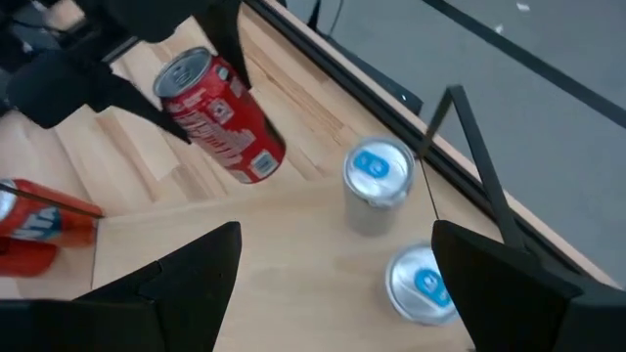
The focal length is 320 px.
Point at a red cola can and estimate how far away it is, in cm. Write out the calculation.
Pixel: (55, 220)
Opposite edges: (44, 241), (52, 189)
Size in pixels = √((52 - 44)² + (241 - 189)²) = 53 px
True size ≈ 6.2 cm
Distance from the camera = focal length · true size / size in pixels = 320 · 6.2 / 53 = 37.4 cm
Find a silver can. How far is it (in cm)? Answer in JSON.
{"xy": [421, 298], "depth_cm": 19.5}
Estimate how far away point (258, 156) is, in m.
0.294
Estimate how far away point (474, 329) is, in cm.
8.4
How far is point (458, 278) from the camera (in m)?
0.091
